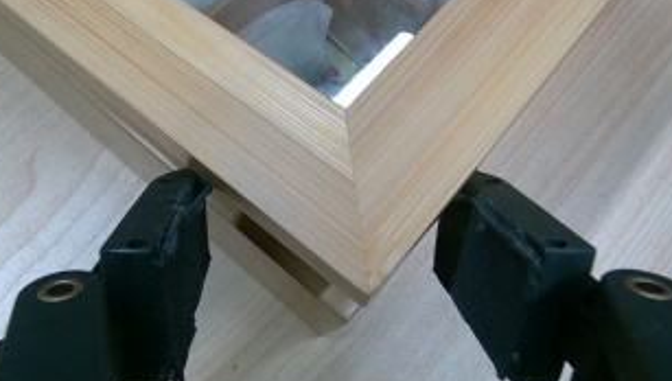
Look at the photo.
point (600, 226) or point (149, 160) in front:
point (149, 160)
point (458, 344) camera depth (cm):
17.8
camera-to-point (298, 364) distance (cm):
16.9
